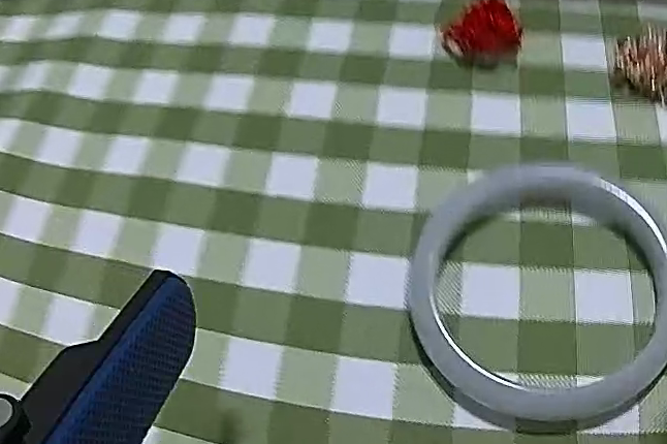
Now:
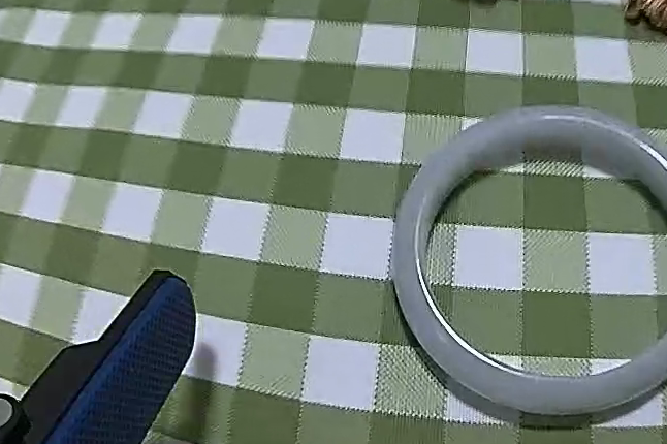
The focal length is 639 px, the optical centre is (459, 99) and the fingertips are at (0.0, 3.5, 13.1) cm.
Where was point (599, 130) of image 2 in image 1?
[586, 182]
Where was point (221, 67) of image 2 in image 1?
[254, 124]
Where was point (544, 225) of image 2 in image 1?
[538, 264]
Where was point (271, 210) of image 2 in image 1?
[302, 250]
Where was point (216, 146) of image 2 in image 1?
[252, 193]
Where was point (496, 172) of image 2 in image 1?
[496, 219]
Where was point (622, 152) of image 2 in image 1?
[605, 201]
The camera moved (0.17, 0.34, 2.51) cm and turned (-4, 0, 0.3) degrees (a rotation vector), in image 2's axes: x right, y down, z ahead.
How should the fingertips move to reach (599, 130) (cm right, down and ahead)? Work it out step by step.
Same point in image 1: (586, 182)
Lens distortion: small
With the camera's turn undone = (586, 182) rotated by (4, 0, -0.3) degrees = (585, 136)
Shift in x = 585 − 599 = -14 px
Pixels from centre = 585 − 459 = 126 px
Depth = (focal length × move right − pixels from centre × move ahead) / shift = (639 × 0.17 − 126 × 2.51) / (-14) = (108.63 − 316.26) / (-14) = -207.63 / (-14) = 14.8 cm
Right of the camera = (x − centre x) × depth / focal length = (599 − 459) × 14.8 / 639 = 3.2 cm
Down from the camera = (y − centre y) × depth / focal length = (130 − 99) × 14.8 / 639 = 0.7 cm
From the fingertips = (right, down, depth) − fingertips = (3.2, 0.7, 14.8) − (0.0, 3.5, 13.1) = (3.2, -2.8, 1.7) cm
Would closing now pinch that exact spot? no
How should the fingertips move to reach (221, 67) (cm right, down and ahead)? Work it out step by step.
Same point in image 1: (254, 124)
Lens distortion: too large to triangulate
Estimated depth ≈ 16.7 cm
Right of the camera ≈ -6.6 cm
Down from the camera ≈ -0.9 cm
From the fingertips = (right, down, depth) − fingertips = (-6.6, -0.9, 16.7) − (0.0, 3.5, 13.1) = (-6.6, -4.4, 3.6) cm
Would closing now pinch that exact spot? no
